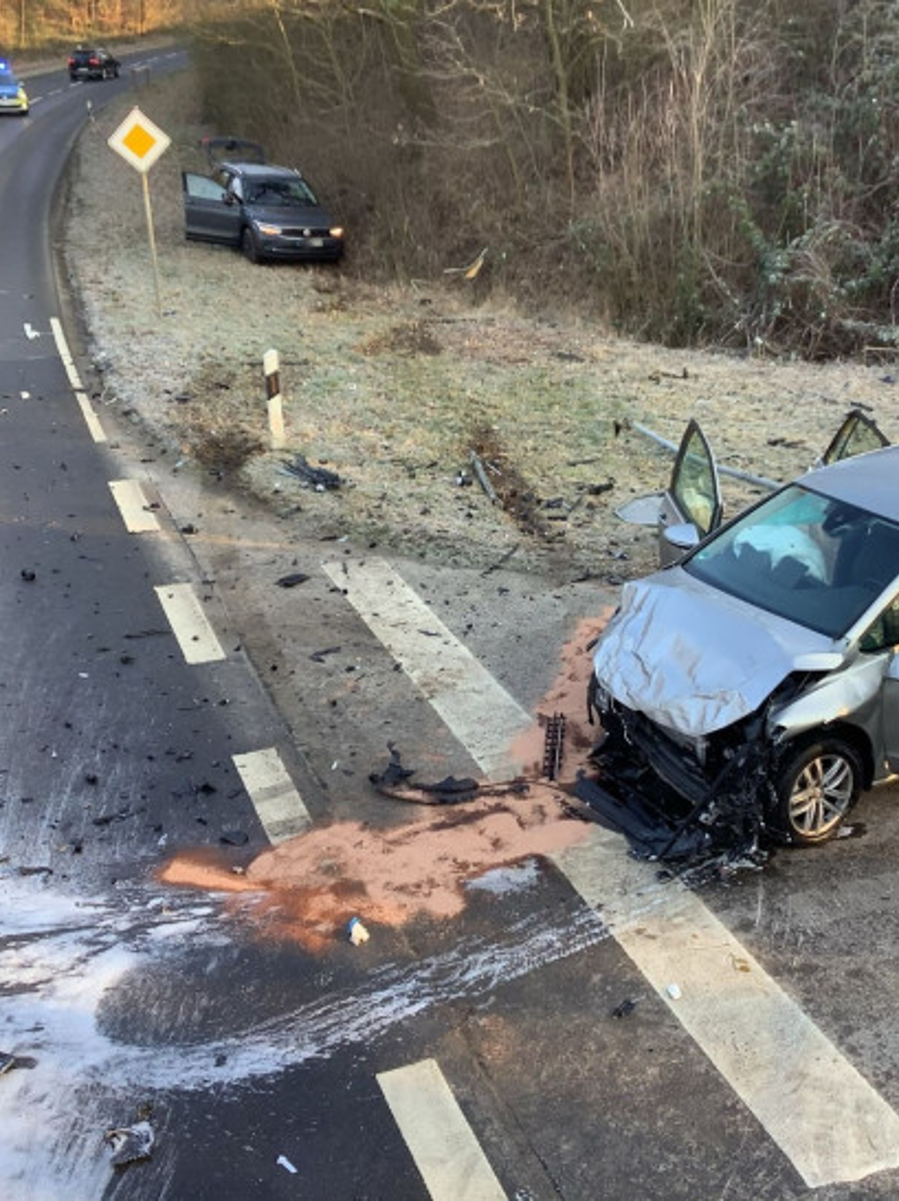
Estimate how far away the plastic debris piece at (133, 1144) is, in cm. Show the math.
Edge pixels: (107, 1151), (156, 1137)
Real size ~ 17.2 cm
Size in pixels = sqrt((156 - 107)**2 + (1151 - 1137)**2) = 51 px
Focal length ~ 1100 px
Depth = focal length * real size / size in pixels = 1100 * 17.2 / 51 = 371.0 cm
